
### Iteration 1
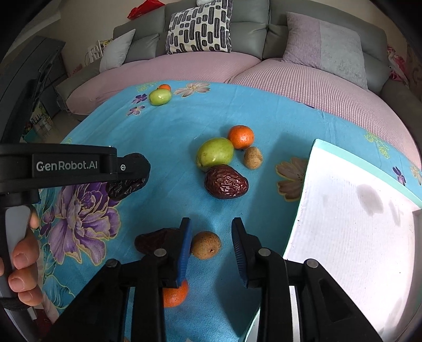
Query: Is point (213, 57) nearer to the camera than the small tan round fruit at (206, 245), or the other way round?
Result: The small tan round fruit at (206, 245).
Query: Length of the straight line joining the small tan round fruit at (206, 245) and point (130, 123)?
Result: 28.1 cm.

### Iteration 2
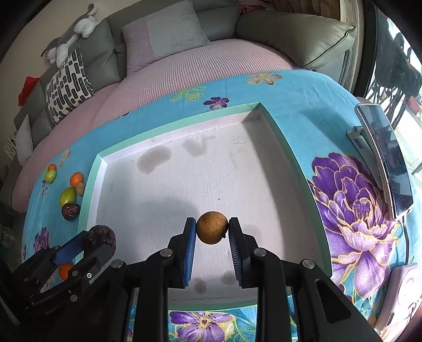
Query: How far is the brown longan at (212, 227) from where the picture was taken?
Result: 10.9 cm.

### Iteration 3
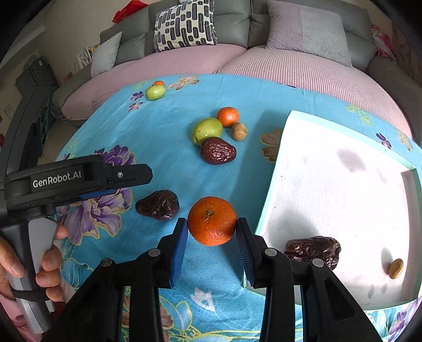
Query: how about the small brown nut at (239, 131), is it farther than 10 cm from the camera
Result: Yes.
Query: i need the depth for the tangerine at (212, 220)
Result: 10.9 cm.

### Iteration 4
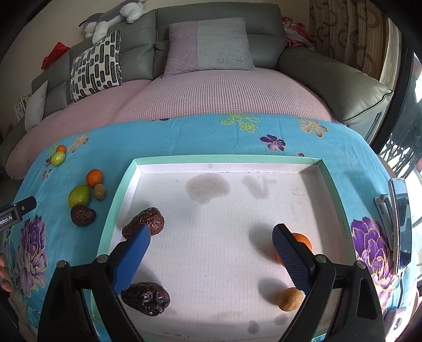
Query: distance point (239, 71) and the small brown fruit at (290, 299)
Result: 71.1 cm.
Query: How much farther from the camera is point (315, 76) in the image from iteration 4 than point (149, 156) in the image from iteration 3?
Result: 19.2 cm.
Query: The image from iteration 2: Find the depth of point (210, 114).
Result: 21.9 cm.

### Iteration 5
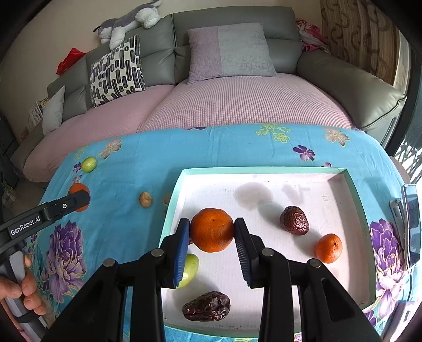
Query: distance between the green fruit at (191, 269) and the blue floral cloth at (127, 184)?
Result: 22.6 cm.
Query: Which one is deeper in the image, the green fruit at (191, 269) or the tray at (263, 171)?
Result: The tray.
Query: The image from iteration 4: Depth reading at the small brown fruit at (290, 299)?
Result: 10.9 cm.
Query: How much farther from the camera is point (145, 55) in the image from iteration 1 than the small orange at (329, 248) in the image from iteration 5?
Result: 75.1 cm.
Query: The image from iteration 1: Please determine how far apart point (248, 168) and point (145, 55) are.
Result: 132.4 cm.
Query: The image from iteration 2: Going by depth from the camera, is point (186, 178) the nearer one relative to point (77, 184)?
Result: Yes.
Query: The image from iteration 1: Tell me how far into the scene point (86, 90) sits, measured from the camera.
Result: 77.1 cm.
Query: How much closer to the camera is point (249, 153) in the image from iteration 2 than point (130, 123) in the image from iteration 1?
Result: 8.1 cm.
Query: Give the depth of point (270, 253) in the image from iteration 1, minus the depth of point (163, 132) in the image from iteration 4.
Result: -24.1 cm.
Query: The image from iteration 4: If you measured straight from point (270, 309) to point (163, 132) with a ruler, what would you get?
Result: 34.3 cm.
